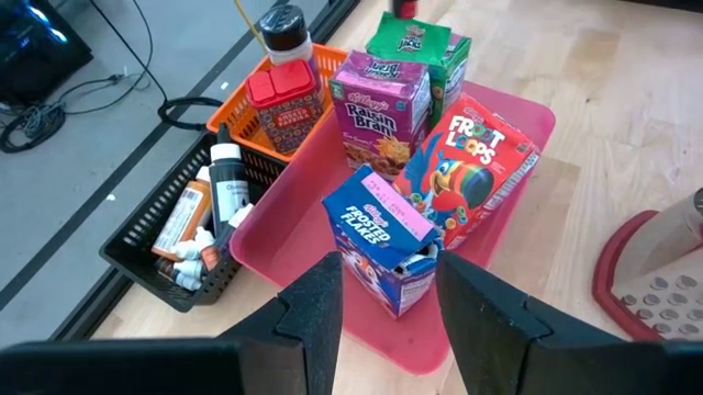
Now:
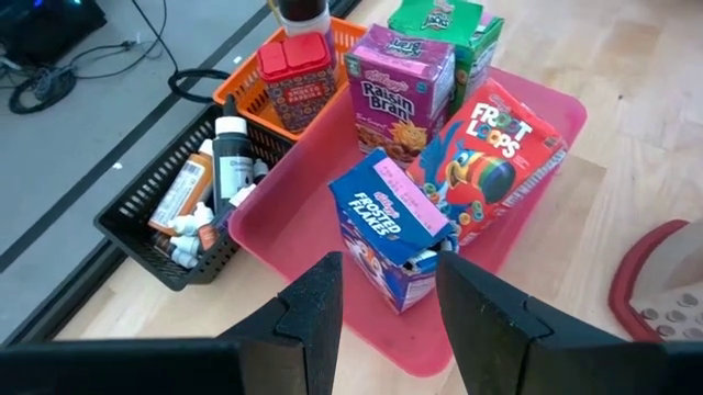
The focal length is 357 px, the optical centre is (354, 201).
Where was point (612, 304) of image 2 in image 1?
[595, 294]
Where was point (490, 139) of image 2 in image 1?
[468, 148]
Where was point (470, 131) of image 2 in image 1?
[449, 142]
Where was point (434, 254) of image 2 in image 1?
[422, 257]
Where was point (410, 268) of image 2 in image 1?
[401, 271]
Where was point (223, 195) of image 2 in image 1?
[222, 218]
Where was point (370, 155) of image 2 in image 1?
[358, 171]
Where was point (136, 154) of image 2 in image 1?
[128, 185]
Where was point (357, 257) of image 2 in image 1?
[352, 266]
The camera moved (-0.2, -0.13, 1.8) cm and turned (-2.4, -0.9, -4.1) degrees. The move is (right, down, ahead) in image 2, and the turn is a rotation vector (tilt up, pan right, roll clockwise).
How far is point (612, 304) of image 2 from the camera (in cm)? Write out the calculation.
Same point in image 1: (595, 294)
Lens distortion: small
Corrected for the turn = (595, 294) rotated by (2.4, 0.9, 4.1) degrees = (594, 296)
Disparity in x = 594 - 612 = -18 px
Pixels from centre = 594 - 354 = 240 px
Depth = (focal length × move right - pixels from centre × move ahead) / disparity = (357 × (-0.2) - 240 × 1.8) / (-18) = (-71.4 - 432) / (-18) = -503.4 / (-18) = 28.0 cm
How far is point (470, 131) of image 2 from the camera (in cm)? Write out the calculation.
Same point in image 1: (449, 142)
Lens distortion: small
Corrected for the turn = (449, 142) rotated by (2.4, 0.9, 4.1) degrees = (460, 133)
Disparity in x = 460 - 470 = -10 px
Pixels from centre = 460 - 354 = 106 px
Depth = (focal length × move right - pixels from centre × move ahead) / disparity = (357 × (-0.2) - 106 × 1.8) / (-10) = (-71.4 - 190.8) / (-10) = -262.2 / (-10) = 26.2 cm
